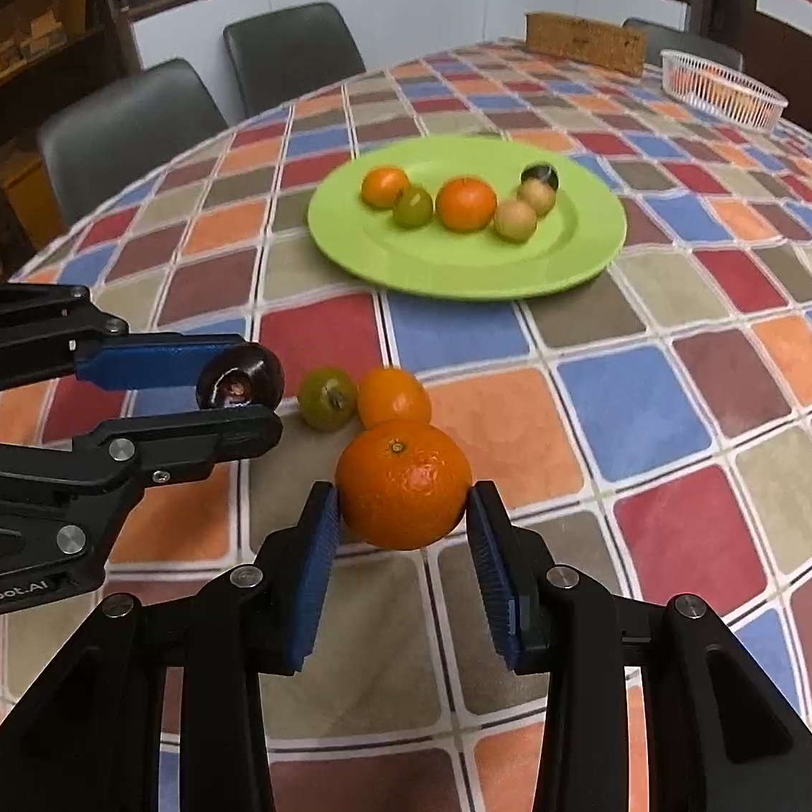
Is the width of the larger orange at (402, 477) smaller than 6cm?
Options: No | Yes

Yes

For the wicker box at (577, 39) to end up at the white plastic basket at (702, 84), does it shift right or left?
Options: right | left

right

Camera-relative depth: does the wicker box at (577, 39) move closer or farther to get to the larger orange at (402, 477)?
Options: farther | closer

closer

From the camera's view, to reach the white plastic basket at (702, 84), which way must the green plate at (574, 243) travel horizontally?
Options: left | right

right

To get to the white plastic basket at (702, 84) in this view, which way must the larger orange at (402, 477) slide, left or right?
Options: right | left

right

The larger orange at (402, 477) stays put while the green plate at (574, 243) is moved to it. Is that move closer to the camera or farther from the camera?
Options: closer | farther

closer

